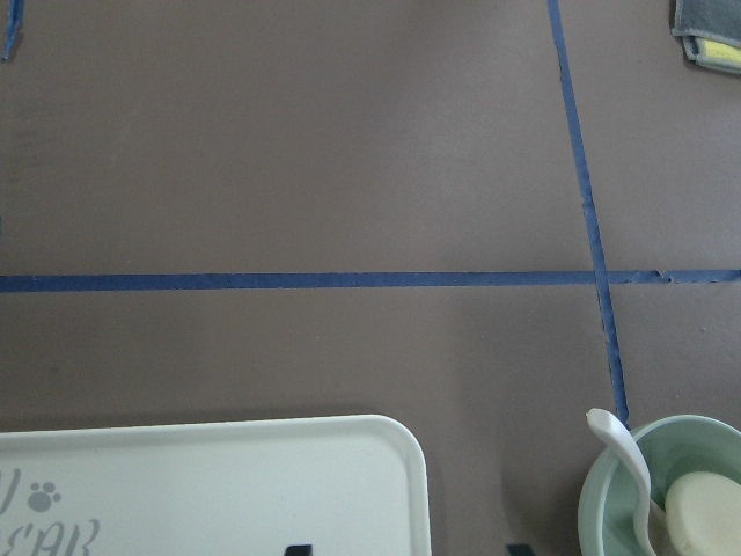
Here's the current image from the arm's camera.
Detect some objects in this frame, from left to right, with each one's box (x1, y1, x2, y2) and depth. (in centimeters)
- white tray: [0, 416, 431, 556]; 32.5 cm
- light green bowl: [578, 415, 741, 556]; 34.0 cm
- white spoon: [587, 409, 666, 556]; 30.0 cm
- cream round object: [666, 471, 741, 556]; 33.5 cm

